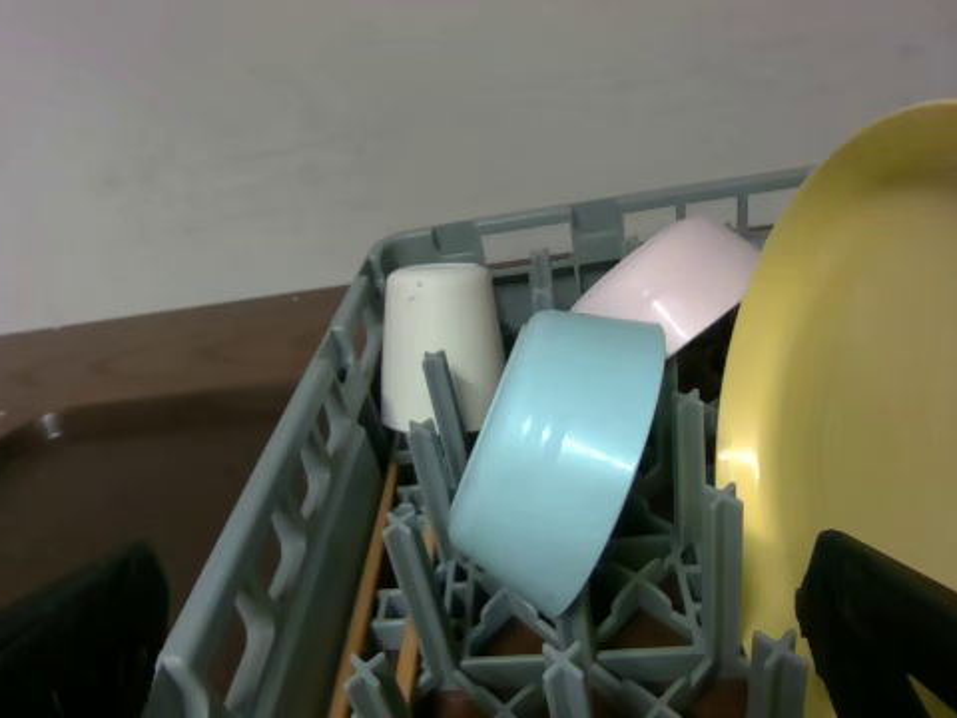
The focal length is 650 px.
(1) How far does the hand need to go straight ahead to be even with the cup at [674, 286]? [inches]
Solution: 8.0 in
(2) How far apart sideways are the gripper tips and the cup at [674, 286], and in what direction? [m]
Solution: right: 0.089 m
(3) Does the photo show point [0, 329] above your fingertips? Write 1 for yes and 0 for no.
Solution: 1
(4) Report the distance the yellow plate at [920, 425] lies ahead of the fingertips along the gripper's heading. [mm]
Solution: 94 mm
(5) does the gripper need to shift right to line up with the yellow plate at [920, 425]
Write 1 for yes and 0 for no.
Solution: 1
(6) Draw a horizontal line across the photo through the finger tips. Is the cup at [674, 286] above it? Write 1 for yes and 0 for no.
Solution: 1
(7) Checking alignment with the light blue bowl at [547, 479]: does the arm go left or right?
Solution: right
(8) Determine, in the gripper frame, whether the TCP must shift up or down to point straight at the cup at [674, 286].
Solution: down
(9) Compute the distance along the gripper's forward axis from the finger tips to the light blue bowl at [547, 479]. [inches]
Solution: 3.9 in
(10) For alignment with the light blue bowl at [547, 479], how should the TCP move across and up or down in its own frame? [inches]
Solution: right: 0.9 in; down: 2.0 in
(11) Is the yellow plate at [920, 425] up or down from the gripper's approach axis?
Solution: down
